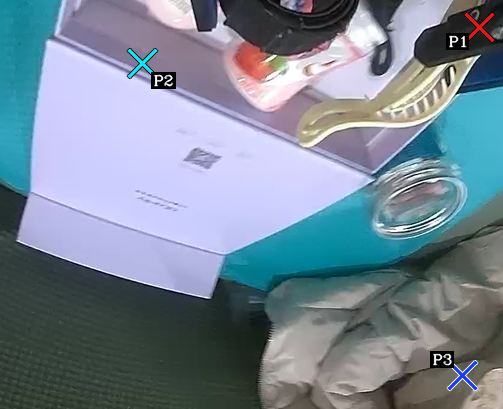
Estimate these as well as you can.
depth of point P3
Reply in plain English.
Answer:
Estimated at 412 mm.
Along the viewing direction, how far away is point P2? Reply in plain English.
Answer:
Roughly 178 mm from the viewpoint.
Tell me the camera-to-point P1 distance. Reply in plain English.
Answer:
It's roughly 105 mm from the lens.
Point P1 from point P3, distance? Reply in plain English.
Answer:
Best guess: 482 mm.
